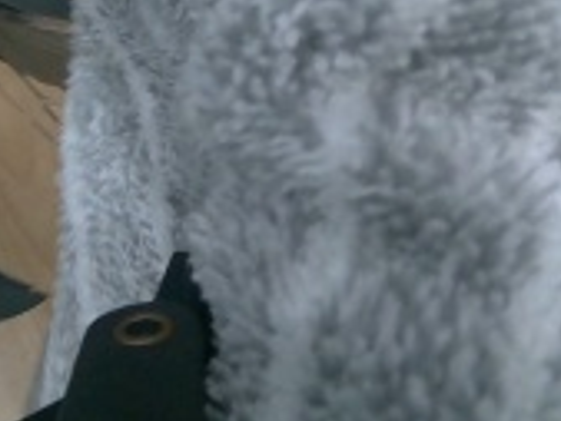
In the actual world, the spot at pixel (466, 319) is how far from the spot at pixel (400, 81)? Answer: 22 millimetres.
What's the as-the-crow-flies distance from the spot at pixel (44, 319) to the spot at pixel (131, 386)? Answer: 184 millimetres.
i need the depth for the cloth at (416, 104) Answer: 63 millimetres.
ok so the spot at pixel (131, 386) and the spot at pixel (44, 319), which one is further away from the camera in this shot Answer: The spot at pixel (44, 319).
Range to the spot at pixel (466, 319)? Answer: 61 millimetres.
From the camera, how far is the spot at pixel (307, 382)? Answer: 65 millimetres.
